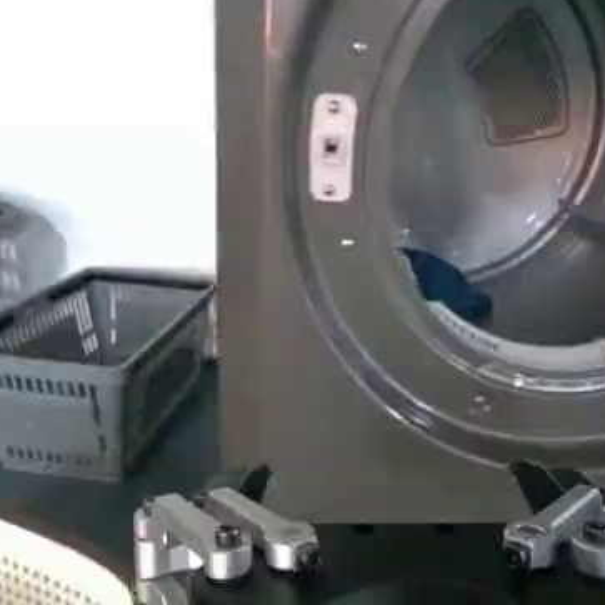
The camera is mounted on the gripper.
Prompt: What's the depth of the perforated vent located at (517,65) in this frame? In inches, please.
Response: Looks like 3 in.

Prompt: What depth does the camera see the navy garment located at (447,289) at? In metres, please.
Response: About 0.09 m.

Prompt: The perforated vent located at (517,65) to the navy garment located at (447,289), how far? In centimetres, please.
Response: Roughly 4 cm.

